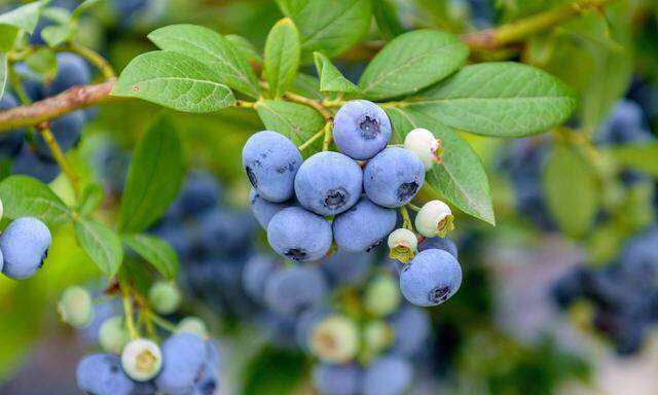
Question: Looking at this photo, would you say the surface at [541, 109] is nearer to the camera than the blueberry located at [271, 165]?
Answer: nope

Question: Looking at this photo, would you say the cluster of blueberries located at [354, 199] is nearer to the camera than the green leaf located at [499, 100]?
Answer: yep

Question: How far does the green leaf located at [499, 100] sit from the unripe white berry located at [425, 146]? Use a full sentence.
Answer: Between the unripe white berry located at [425, 146] and the green leaf located at [499, 100], the distance is 4.1 centimeters.

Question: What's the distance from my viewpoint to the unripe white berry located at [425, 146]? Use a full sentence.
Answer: The depth of the unripe white berry located at [425, 146] is 28.8 centimeters.

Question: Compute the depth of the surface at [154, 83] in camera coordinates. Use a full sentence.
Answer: In this image, the depth of the surface at [154, 83] is roughly 28.2 centimeters.

